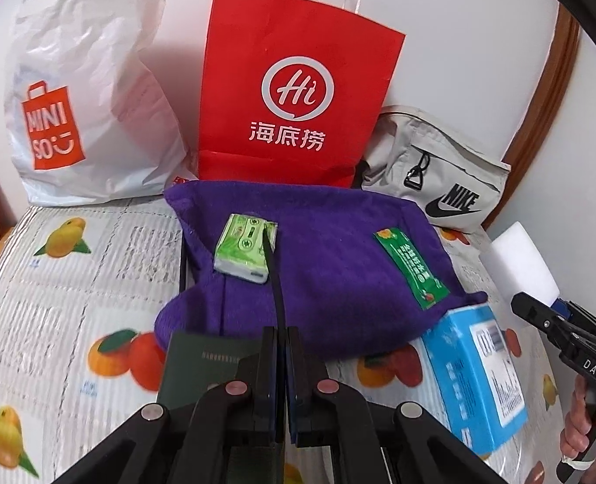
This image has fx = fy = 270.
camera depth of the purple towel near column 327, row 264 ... 31 cm
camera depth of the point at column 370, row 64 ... 27 cm
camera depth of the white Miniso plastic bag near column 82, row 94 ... 16 cm
